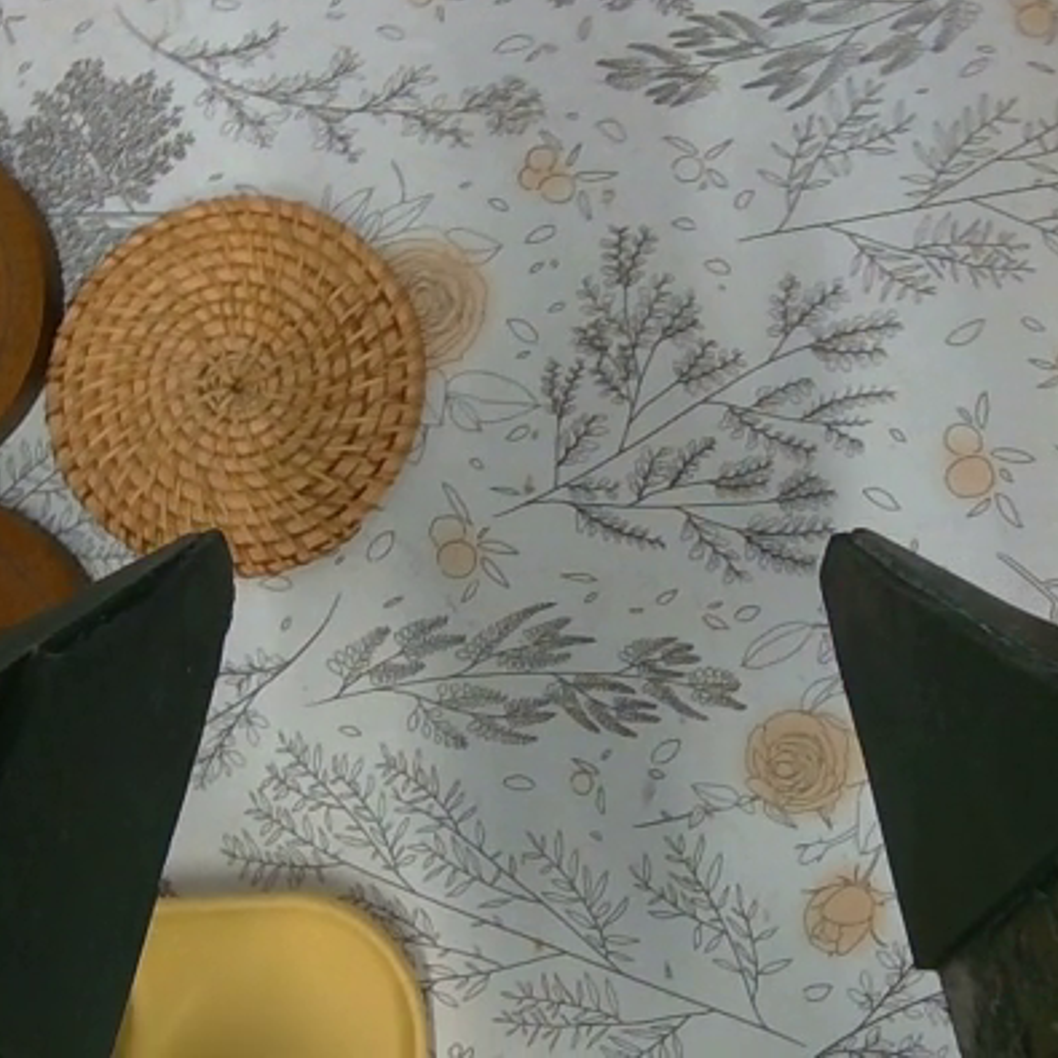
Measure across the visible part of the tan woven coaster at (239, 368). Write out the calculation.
Actual size ≈ 10.6 cm
Opposite edges: (58, 341), (419, 422)
Size in pixels = √((419 − 58)² + (422 − 341)²) = 370 px
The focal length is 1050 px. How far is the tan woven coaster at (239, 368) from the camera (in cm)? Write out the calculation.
Depth = focal length × actual size ÷ size in pixels = 1050 × 10.6 ÷ 370 = 30.1 cm
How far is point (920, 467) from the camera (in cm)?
28.0
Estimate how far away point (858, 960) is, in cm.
26.6
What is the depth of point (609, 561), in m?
0.282
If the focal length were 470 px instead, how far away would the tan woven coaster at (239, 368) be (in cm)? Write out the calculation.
Depth = focal length × actual size ÷ size in pixels = 470 × 10.6 ÷ 370 = 13.5 cm
